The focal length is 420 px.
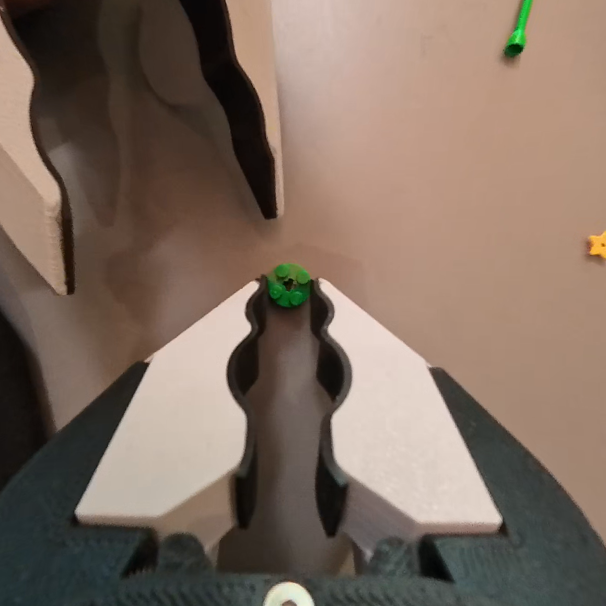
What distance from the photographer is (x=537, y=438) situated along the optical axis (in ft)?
0.518

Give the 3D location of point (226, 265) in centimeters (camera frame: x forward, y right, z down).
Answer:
(16.5, -3.1, -1.4)

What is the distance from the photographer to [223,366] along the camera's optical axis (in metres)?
0.092

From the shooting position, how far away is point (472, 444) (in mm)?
76

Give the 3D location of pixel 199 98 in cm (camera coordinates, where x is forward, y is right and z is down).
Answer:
(16.3, -4.0, -7.7)

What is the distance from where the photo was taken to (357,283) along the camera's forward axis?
16.3cm

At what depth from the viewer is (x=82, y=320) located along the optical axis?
165 mm

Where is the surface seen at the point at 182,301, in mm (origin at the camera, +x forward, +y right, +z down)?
(164, -48, 0)

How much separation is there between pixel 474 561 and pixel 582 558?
0.050ft

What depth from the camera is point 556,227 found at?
0.532 ft

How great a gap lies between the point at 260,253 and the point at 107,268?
0.062m

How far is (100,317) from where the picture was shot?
165 millimetres

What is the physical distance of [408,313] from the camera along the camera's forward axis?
6.38 inches

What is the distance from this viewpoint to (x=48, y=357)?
6.46 inches
